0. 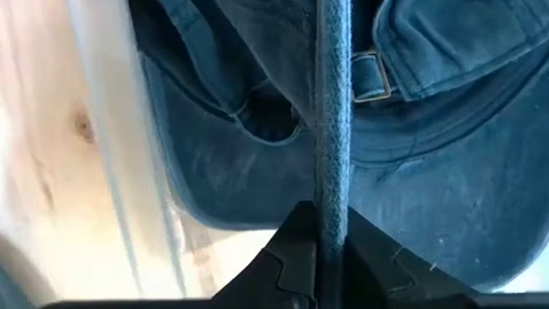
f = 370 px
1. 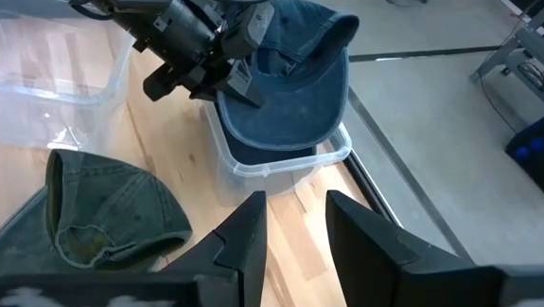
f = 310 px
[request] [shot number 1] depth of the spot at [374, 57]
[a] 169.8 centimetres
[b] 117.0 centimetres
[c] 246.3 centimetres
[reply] c
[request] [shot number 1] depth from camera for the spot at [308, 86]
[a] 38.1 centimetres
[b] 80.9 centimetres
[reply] a
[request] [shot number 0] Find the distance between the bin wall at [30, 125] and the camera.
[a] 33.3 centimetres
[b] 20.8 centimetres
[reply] b
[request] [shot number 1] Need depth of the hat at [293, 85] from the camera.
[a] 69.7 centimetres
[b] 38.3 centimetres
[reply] b
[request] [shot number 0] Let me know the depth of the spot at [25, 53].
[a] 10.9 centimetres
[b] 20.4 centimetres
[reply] b
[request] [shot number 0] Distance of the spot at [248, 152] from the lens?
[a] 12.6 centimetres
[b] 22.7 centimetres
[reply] b
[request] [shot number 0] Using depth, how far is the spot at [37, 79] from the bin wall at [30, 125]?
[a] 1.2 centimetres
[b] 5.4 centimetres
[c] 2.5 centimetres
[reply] c
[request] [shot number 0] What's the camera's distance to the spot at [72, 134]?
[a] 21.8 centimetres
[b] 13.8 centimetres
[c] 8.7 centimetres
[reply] a
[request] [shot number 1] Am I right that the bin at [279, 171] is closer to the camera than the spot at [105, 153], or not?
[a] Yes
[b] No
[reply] a
